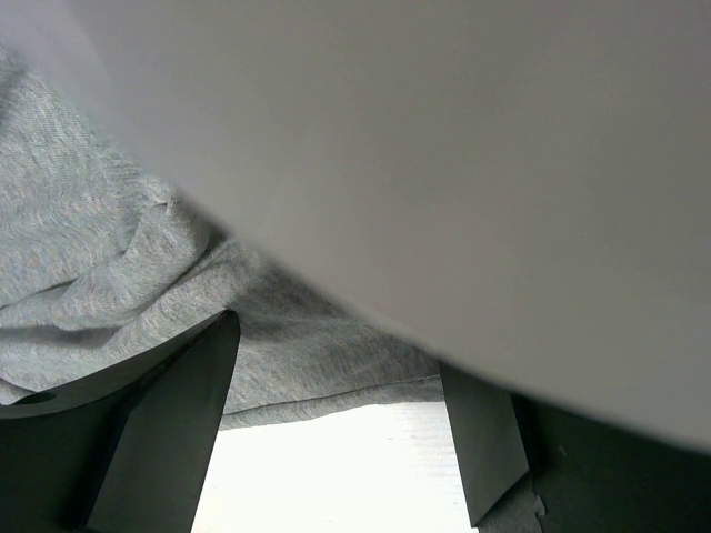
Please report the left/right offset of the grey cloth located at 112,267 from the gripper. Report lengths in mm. My estimate is 78mm to the left.
